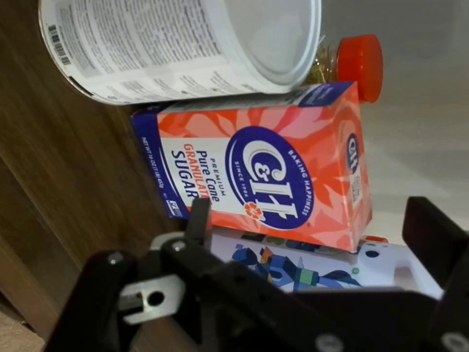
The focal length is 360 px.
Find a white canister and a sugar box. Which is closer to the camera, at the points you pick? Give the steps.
White canister: at (159, 44), depth ≈ 17.5 cm
Sugar box: at (265, 171), depth ≈ 22.6 cm
Comparison: 17.5 < 22.6
Closer to the camera: white canister
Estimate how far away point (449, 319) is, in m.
0.07
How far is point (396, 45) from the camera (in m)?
0.45
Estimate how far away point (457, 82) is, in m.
0.44
